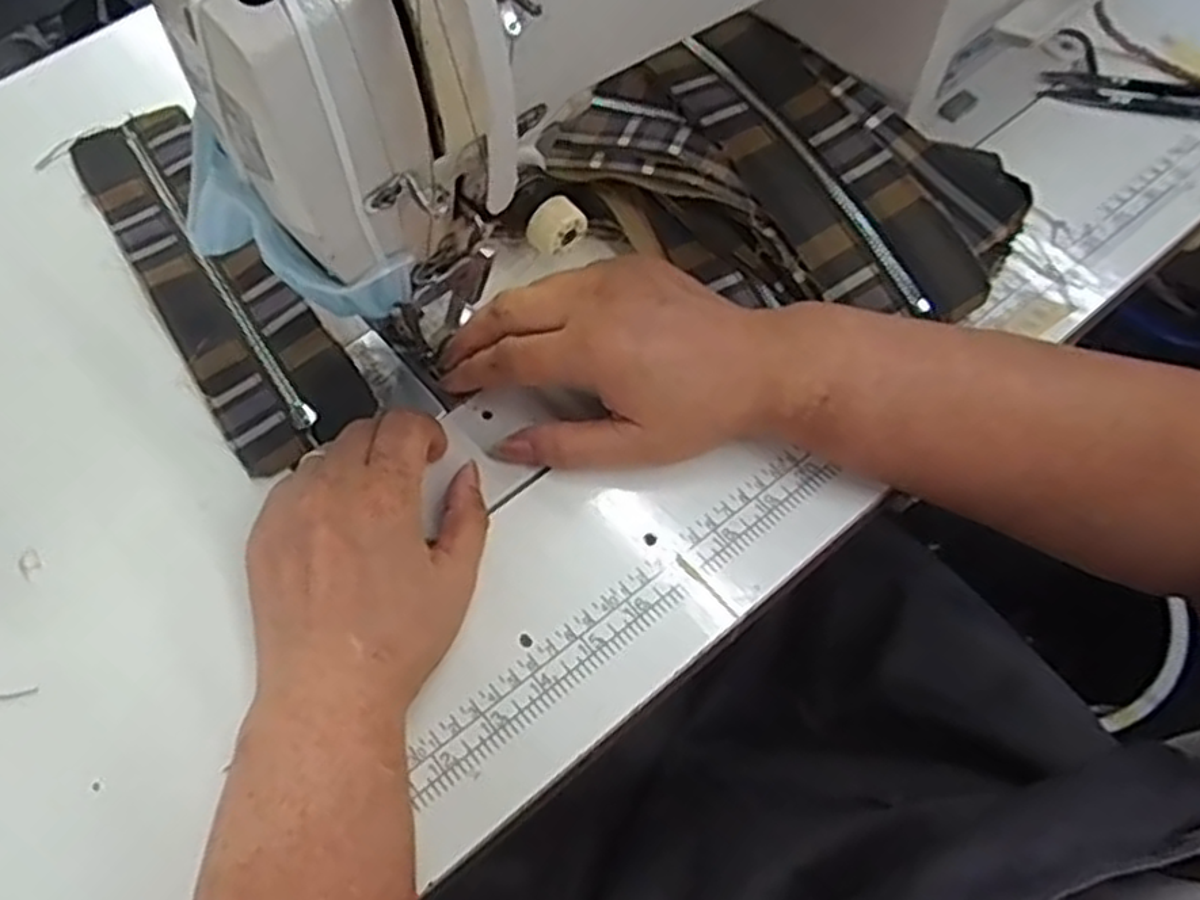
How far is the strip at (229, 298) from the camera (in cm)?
47.6
